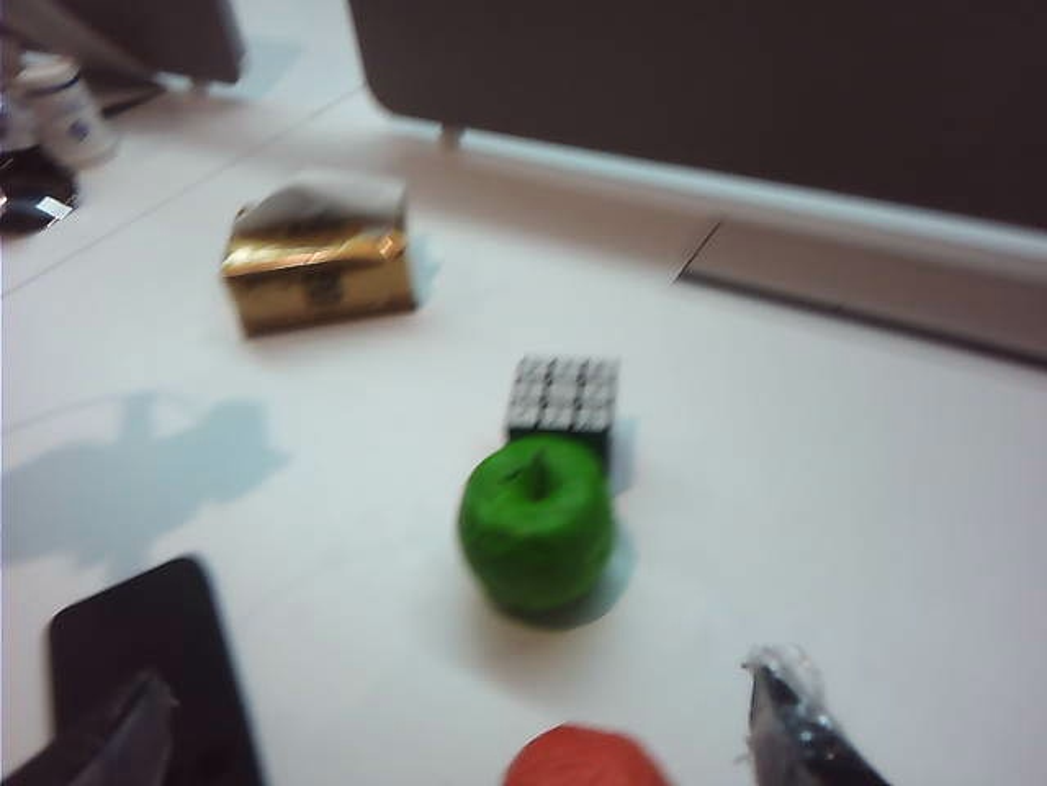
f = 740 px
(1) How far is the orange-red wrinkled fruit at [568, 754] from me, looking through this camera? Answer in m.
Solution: 0.266 m
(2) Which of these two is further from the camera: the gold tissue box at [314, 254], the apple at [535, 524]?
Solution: the gold tissue box
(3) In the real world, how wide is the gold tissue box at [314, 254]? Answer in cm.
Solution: 13.3 cm
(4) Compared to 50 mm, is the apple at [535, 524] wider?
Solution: yep
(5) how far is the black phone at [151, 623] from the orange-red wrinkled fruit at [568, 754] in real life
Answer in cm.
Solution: 23.9 cm
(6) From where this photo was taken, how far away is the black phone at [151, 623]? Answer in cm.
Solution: 38.3 cm
